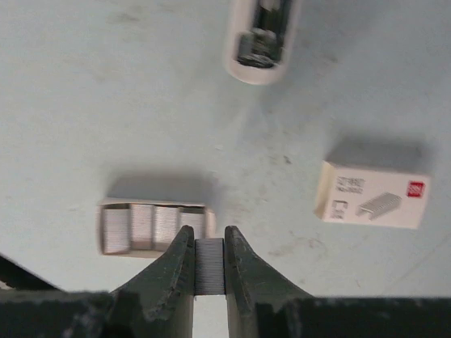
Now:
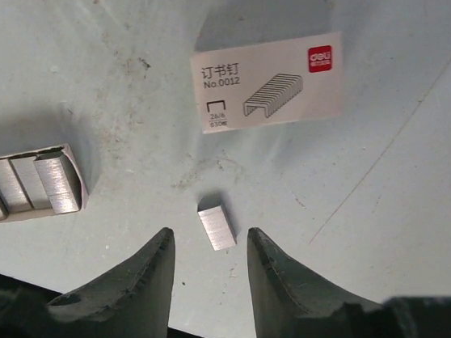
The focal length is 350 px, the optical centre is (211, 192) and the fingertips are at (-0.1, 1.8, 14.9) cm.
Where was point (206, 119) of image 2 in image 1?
[329, 211]
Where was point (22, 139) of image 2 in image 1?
[167, 192]
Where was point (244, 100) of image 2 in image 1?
[360, 205]
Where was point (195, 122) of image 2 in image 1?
[307, 209]
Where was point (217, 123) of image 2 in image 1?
[335, 216]
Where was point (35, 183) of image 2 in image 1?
[167, 229]
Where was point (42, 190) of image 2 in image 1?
[170, 236]
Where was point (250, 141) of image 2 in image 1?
[340, 231]
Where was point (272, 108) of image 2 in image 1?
[376, 214]
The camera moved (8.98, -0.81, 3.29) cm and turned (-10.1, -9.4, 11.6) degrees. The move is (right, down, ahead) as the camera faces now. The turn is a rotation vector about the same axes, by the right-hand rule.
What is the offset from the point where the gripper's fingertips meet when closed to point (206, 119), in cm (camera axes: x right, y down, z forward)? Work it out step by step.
In image 1: (329, 211)
Lens distortion: small
Without the rotation = (329, 211) rotated by (10.1, 9.4, -11.6) degrees = (394, 116)
Shift in x = 394 - 206 = 188 px
Pixels from centre = 394 - 211 = 183 px
Depth = (focal length * move right - pixels from centre * move ahead) / shift = (350 * 8.98 - 183 * 3.29) / 188 = (3143 - 602.07) / 188 = 2540.93 / 188 = 13.5 cm
Right of the camera = (x - centre x) * depth / focal length = (206 - 211) * 13.5 / 350 = -0.2 cm
Down from the camera = (y - centre y) * depth / focal length = (119 - 192) * 13.5 / 350 = -2.8 cm
From the fingertips = (right, down, depth) - fingertips = (-0.2, -2.8, 13.5) - (-0.1, 1.8, 14.9) = (-0.1, -4.6, -1.4) cm
Would the fingertips close on that exact spot? no
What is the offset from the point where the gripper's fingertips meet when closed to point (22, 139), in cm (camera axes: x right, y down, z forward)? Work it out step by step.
In image 1: (167, 192)
Lens distortion: small
Without the rotation = (167, 192) rotated by (10.1, 9.4, -11.6) degrees = (219, 133)
Shift in x = 219 - 22 = 197 px
Pixels from centre = 219 - 211 = 8 px
Depth = (focal length * move right - pixels from centre * move ahead) / shift = (350 * 8.98 - 8 * 3.29) / 197 = (3143 - 26.32) / 197 = 3116.68 / 197 = 15.8 cm
Right of the camera = (x - centre x) * depth / focal length = (22 - 211) * 15.8 / 350 = -8.5 cm
Down from the camera = (y - centre y) * depth / focal length = (139 - 192) * 15.8 / 350 = -2.4 cm
From the fingertips = (right, down, depth) - fingertips = (-8.5, -2.4, 15.8) - (-0.1, 1.8, 14.9) = (-8.4, -4.2, 0.9) cm
Would the fingertips close on that exact spot? no
